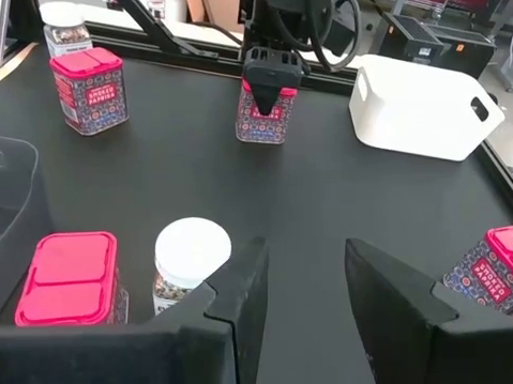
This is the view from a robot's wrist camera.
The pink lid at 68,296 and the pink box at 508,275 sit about 33 cm from each other.
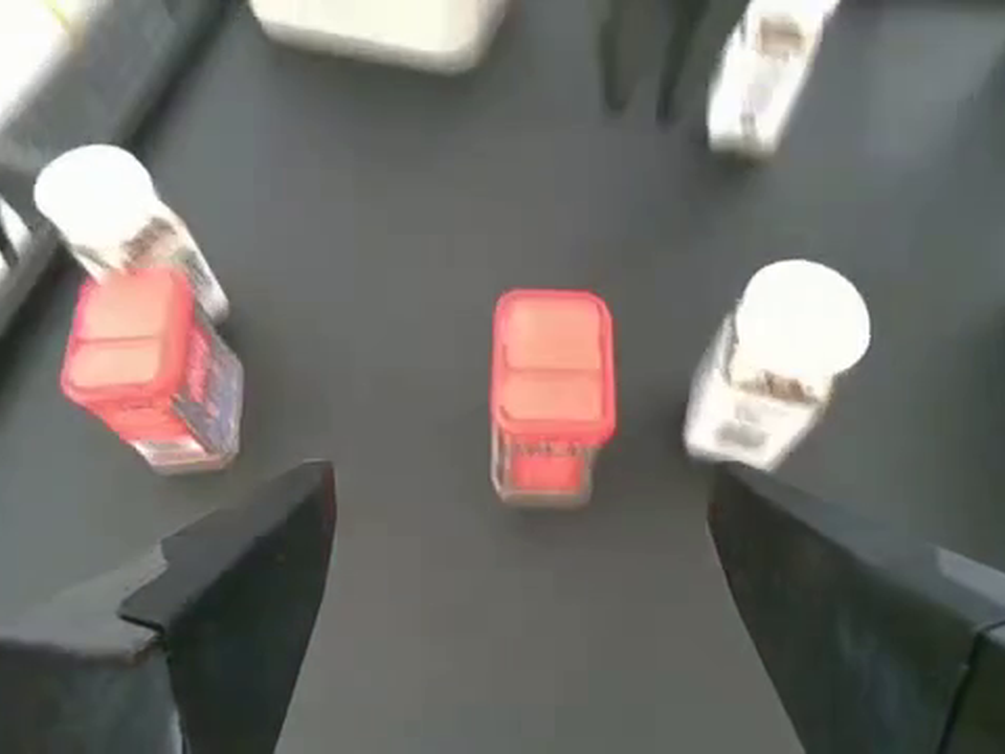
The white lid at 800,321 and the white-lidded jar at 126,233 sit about 28 cm from each other.
